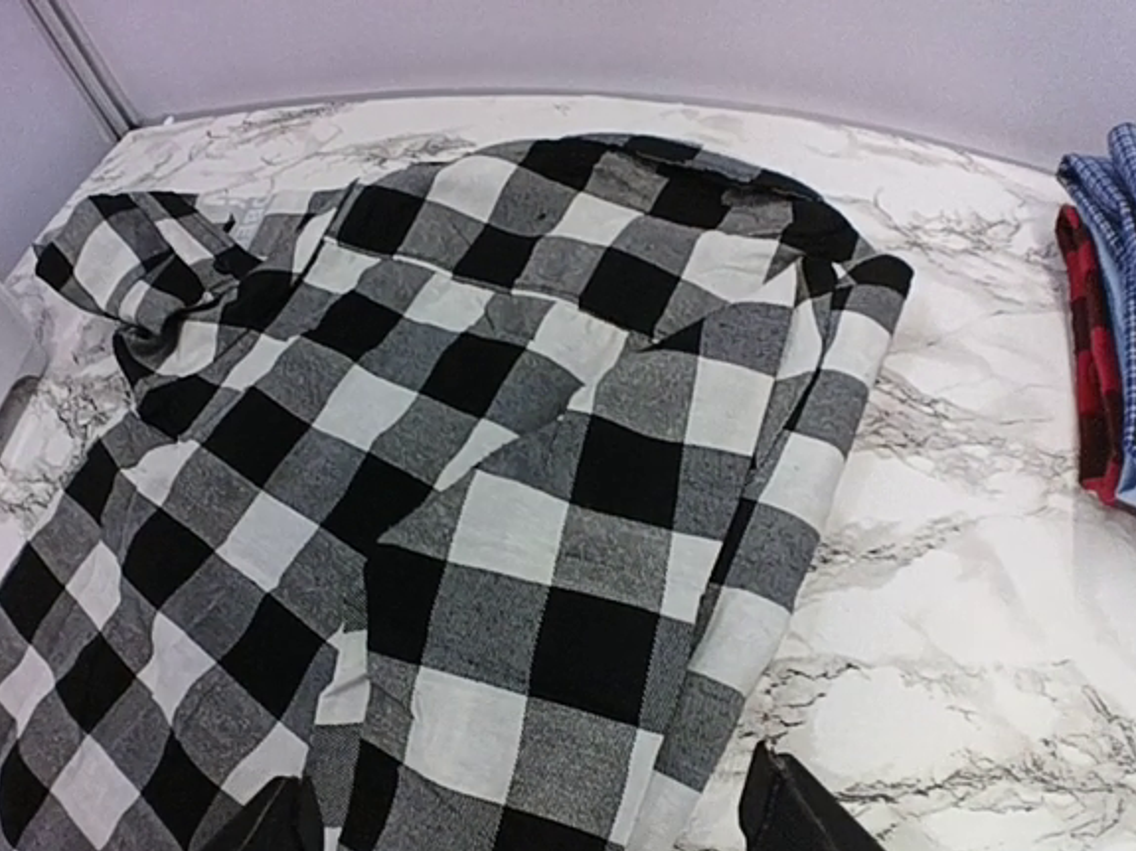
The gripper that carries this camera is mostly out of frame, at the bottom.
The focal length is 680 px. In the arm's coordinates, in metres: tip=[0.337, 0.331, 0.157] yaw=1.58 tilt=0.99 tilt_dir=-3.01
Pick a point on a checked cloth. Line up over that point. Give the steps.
Checked cloth: at (439, 534)
Where the gripper would land: (589, 818)
Gap right in the image: about -0.049 m
Gap up in the image: about 0.103 m
Image right, in the arm's axes = (cos(yaw), sin(yaw)) = (cos(1.58), sin(1.58)) = (-0.009, 1.000)
Image up, in the arm's axes = (-sin(yaw), cos(yaw)) = (-1.000, -0.009)
Move = gap right * image right + gap up * image up = -0.049 * (-0.009, 1.000) + 0.103 * (-1.000, -0.009) = (-0.103, -0.050) m
Target = tip + move = (0.337, 0.331) + (-0.103, -0.050) = (0.234, 0.281) m
Distance to move = sqrt((-0.103)^2 + (-0.050)^2) = 0.114 m
Already lined up (within 0.02 m)? 0.114 >= 0.02, so no
